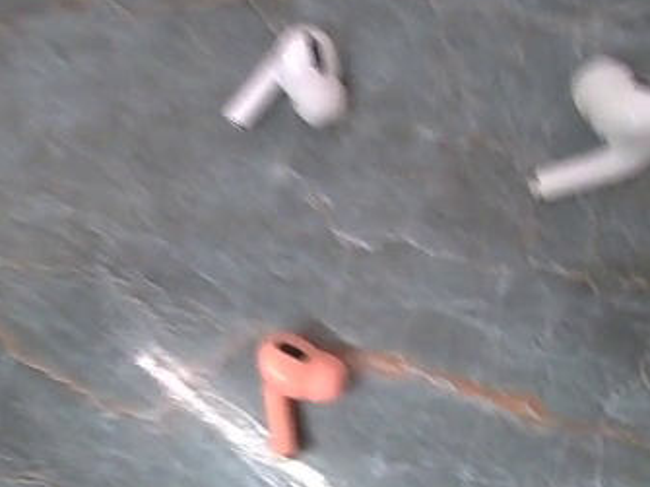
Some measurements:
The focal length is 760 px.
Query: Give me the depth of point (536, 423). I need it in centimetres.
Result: 17.4
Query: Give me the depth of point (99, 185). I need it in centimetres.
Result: 21.9
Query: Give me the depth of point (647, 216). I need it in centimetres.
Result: 16.9
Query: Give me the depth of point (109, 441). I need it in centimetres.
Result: 21.4
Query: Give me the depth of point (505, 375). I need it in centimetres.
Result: 17.7
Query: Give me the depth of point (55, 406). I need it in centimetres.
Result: 22.1
